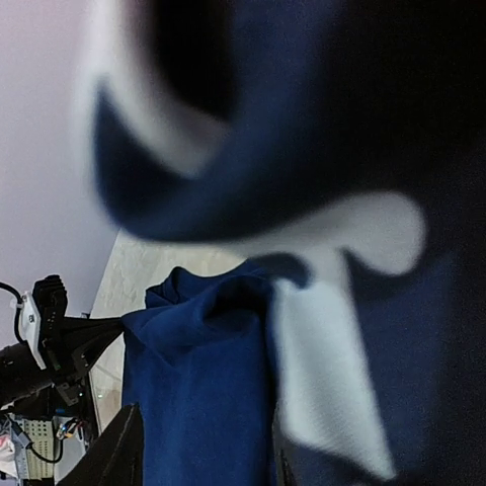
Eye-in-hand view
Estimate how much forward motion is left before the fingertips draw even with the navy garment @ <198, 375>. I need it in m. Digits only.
0.108
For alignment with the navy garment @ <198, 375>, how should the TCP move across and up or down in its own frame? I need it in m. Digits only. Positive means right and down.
-0.004, 0.095
